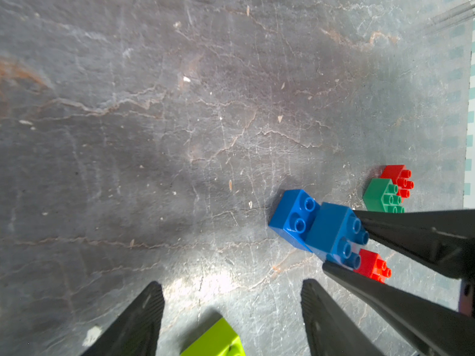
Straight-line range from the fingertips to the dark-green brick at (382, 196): 20.7 cm.
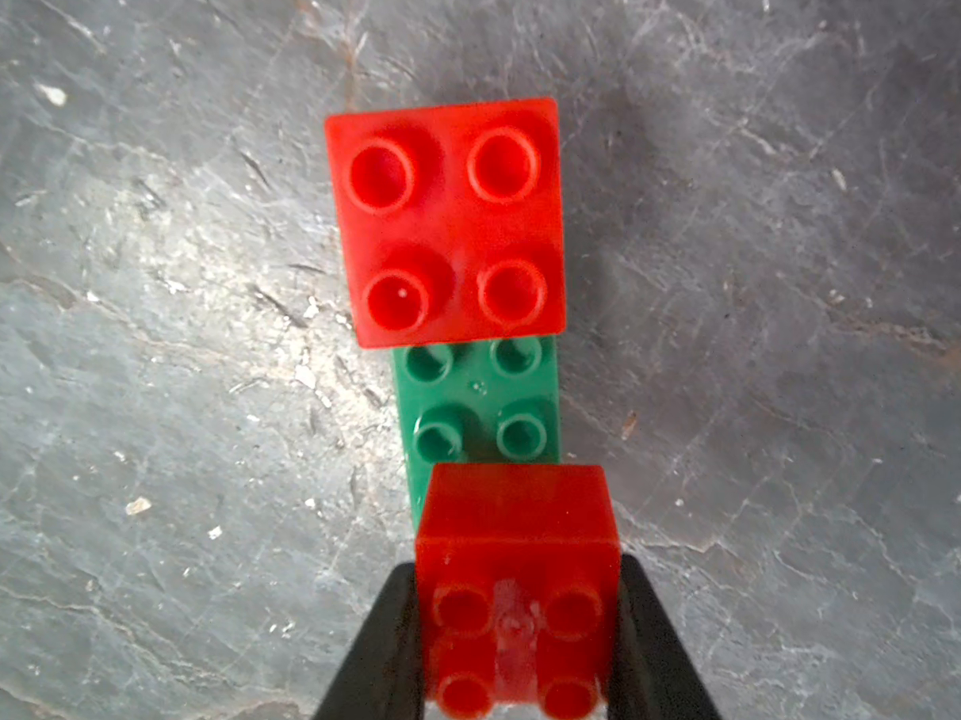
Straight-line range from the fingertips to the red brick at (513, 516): 2.1 cm.
